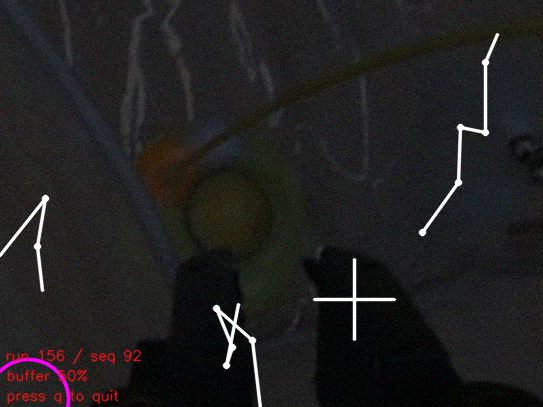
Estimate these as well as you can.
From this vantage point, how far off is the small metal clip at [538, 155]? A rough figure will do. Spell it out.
thirty-seven centimetres

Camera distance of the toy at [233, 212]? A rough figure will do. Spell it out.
thirty-one centimetres

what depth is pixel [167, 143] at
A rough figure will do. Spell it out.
thirty-one centimetres

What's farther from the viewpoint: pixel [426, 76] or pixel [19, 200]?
pixel [426, 76]

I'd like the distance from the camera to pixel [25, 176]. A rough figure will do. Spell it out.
thirty centimetres

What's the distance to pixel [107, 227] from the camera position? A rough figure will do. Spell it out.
thirty-one centimetres

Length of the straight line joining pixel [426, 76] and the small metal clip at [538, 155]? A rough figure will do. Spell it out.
eight centimetres

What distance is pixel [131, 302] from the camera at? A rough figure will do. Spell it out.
thirty-one centimetres

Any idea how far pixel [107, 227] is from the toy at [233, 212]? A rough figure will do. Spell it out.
six centimetres

